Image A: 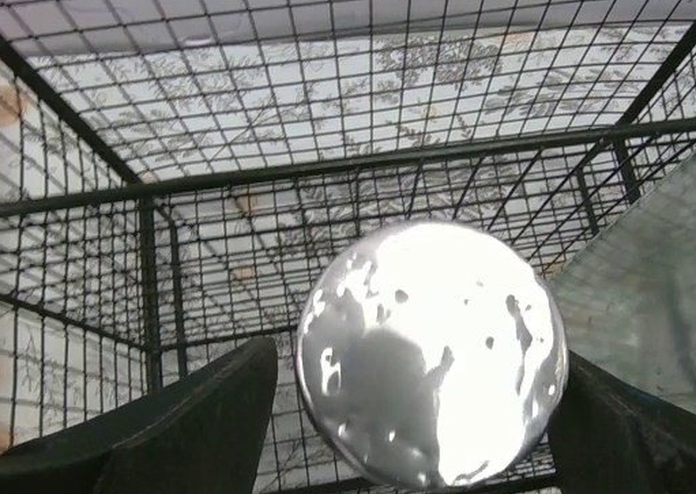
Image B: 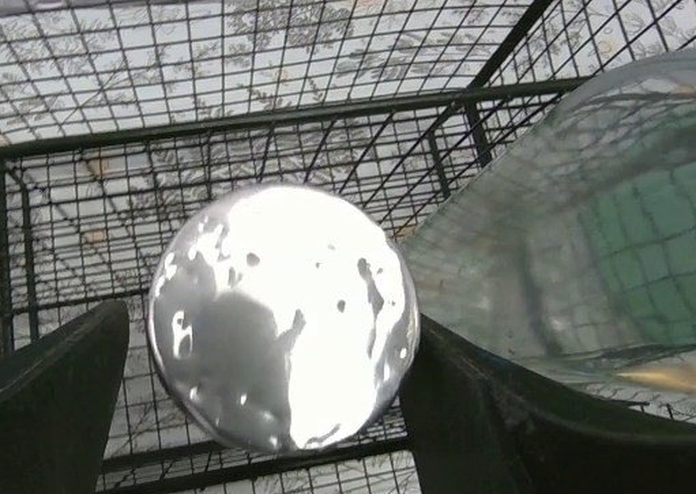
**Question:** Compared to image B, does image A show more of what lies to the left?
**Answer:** yes

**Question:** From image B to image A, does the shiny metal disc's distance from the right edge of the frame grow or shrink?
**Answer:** shrink

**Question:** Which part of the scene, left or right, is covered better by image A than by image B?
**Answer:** left

